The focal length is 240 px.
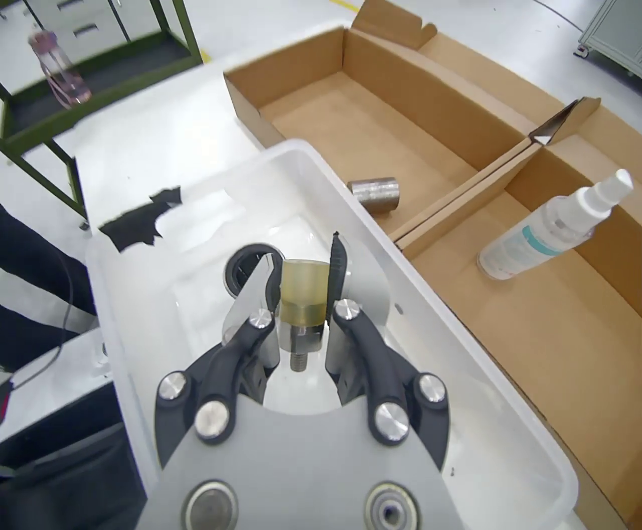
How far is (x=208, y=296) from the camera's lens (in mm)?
255

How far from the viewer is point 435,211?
205 mm

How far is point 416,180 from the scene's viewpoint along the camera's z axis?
0.972 feet

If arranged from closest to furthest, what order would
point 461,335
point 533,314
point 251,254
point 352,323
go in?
point 352,323
point 461,335
point 251,254
point 533,314

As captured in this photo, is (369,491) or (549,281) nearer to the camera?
(369,491)

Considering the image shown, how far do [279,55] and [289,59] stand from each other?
0.062 feet

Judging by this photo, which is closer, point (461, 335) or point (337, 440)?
point (337, 440)

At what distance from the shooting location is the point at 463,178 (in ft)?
0.965

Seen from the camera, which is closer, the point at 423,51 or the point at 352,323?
the point at 352,323

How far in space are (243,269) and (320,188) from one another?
0.098 meters

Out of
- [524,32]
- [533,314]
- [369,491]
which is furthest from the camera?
[524,32]

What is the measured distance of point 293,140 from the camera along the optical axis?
0.210 metres

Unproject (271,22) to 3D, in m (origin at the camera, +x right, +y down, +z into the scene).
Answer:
(-0.307, -1.885, 1.827)

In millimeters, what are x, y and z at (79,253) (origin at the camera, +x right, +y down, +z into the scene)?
(-982, -12, 986)

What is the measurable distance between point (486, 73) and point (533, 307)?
0.418 m

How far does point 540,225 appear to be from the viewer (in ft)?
0.559

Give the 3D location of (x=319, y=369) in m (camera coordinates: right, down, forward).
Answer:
(0.008, 0.105, 0.221)

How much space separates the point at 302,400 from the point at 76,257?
49.36 inches

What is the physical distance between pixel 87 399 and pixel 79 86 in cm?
95.1

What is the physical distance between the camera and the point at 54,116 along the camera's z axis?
0.628 metres

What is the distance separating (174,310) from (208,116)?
31.1 centimetres

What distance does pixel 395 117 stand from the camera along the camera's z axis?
1.135ft

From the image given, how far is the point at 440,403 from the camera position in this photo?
64 mm
